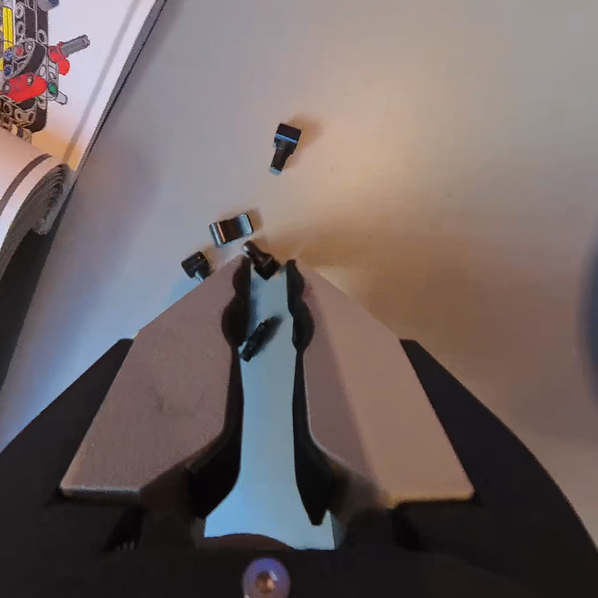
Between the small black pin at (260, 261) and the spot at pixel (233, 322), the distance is 5.1cm.
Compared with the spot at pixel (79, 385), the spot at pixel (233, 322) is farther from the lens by 2.4cm.
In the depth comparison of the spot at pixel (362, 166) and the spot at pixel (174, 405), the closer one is the spot at pixel (174, 405).
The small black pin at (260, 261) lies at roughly 15.1cm from the camera.
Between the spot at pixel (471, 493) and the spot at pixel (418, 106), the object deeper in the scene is the spot at pixel (418, 106).
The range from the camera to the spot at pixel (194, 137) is 14.8cm.
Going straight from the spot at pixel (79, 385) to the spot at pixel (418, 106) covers 13.9cm.
